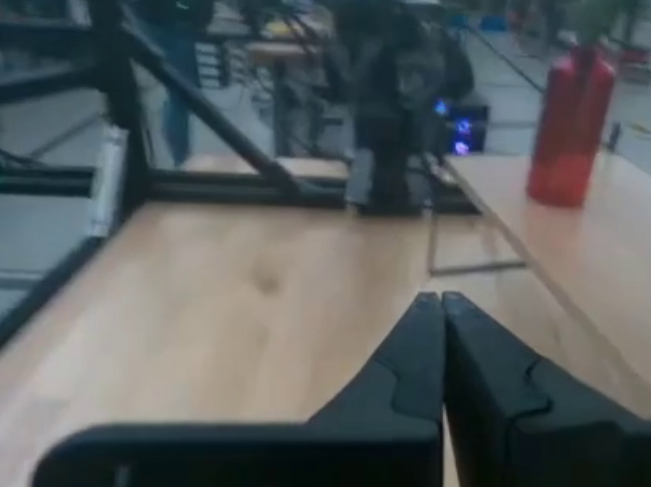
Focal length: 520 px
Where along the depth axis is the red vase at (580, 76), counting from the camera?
Approximately 39.4 cm
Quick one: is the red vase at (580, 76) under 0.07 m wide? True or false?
True
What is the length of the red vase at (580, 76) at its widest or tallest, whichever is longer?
Approximately 12.7 cm
